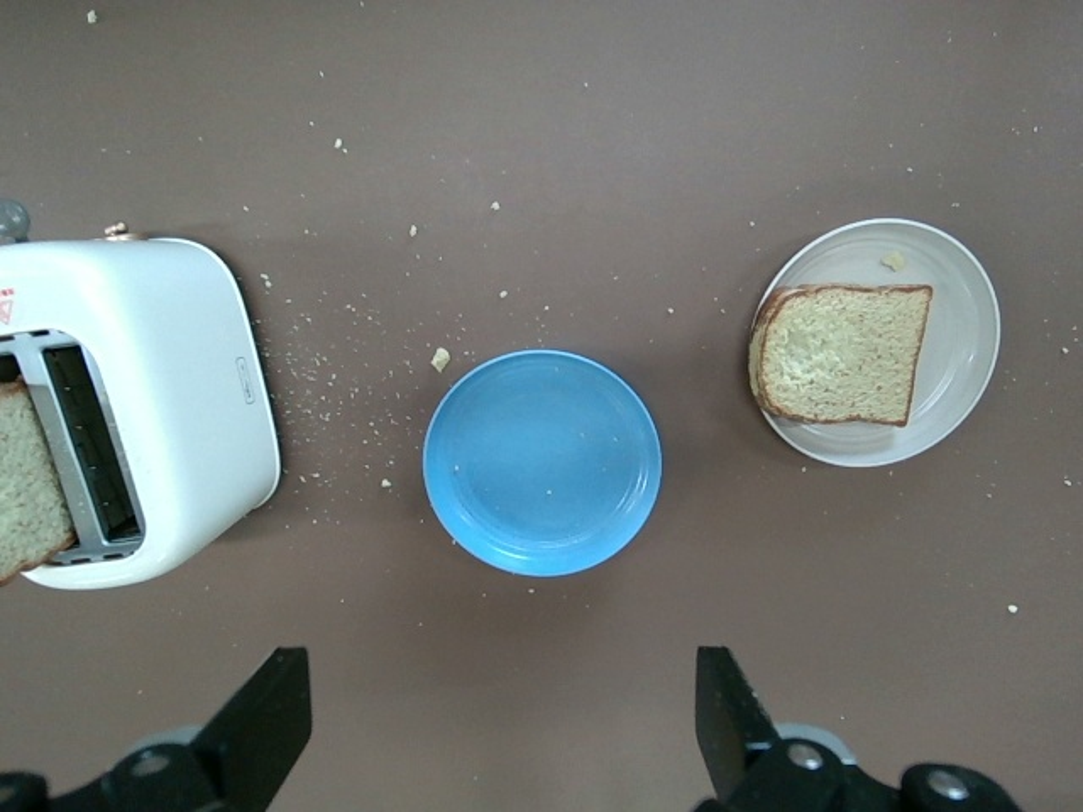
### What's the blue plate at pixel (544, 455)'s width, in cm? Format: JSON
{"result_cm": 19.7}

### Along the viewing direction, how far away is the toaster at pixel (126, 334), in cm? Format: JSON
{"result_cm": 39.1}

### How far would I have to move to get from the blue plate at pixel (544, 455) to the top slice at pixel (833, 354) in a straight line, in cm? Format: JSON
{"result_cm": 24.5}

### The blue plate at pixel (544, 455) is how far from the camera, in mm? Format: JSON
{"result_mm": 561}

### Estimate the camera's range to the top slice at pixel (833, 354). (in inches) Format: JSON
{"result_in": 19.9}

